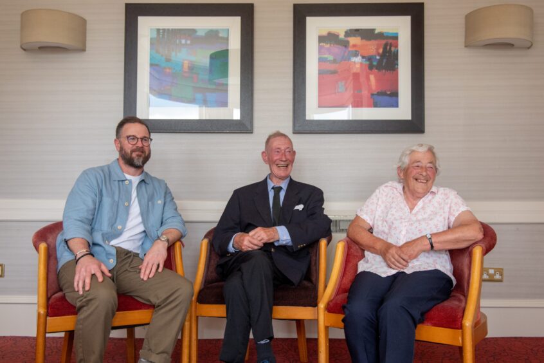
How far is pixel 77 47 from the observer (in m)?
3.54

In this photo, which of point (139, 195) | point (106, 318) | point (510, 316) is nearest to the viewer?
point (106, 318)

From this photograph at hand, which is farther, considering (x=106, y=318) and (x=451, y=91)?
(x=451, y=91)

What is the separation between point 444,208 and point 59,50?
2.73m

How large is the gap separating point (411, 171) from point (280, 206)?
78 cm

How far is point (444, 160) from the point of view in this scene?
3.59m

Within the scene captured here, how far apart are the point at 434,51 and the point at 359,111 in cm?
66

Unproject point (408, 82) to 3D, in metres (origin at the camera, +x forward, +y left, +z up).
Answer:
(3.55, -0.92, 0.67)

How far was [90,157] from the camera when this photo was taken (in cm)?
363

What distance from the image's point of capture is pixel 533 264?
356 cm

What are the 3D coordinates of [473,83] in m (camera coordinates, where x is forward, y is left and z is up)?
(3.59, -1.38, 0.67)

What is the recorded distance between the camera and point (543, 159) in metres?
3.57

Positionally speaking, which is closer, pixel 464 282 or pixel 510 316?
pixel 464 282

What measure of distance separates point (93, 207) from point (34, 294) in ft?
4.30

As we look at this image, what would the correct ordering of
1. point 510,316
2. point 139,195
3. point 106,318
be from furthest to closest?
point 510,316
point 139,195
point 106,318

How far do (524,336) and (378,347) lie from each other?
1.69m

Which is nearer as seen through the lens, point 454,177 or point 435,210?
point 435,210

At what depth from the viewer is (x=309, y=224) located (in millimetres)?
2900

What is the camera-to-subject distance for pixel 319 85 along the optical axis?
3580mm

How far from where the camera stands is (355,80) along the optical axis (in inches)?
141

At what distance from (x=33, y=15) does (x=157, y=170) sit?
127cm

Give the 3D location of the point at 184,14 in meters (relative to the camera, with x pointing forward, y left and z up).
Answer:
(3.60, 0.60, 1.14)

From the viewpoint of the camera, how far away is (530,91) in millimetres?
3576
